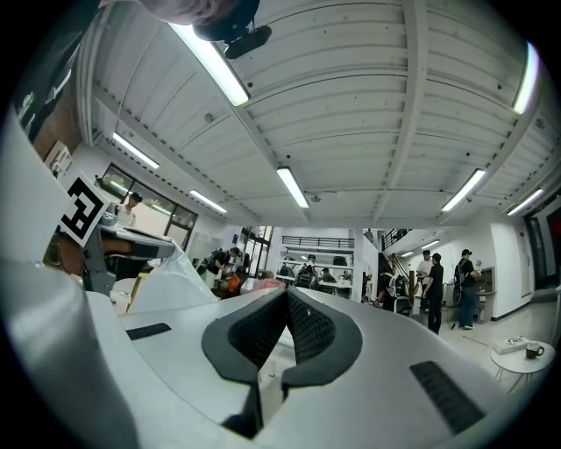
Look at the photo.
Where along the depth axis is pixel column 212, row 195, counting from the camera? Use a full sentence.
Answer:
The range from the camera to pixel column 212, row 195 is 11.7 ft.
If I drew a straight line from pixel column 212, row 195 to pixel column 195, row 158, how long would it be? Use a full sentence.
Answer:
The 3D distance between pixel column 212, row 195 and pixel column 195, row 158 comes to 4.9 ft.
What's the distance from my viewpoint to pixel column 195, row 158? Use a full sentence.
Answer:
The camera sees pixel column 195, row 158 at a depth of 7.2 ft.
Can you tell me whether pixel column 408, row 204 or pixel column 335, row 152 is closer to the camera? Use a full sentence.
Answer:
From the camera's viewpoint, the closer of pixel column 408, row 204 and pixel column 335, row 152 is pixel column 335, row 152.
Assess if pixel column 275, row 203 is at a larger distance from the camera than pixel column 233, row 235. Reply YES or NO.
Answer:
NO
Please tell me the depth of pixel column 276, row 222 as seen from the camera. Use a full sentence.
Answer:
From the viewpoint of this photo, pixel column 276, row 222 is 14.9 ft away.
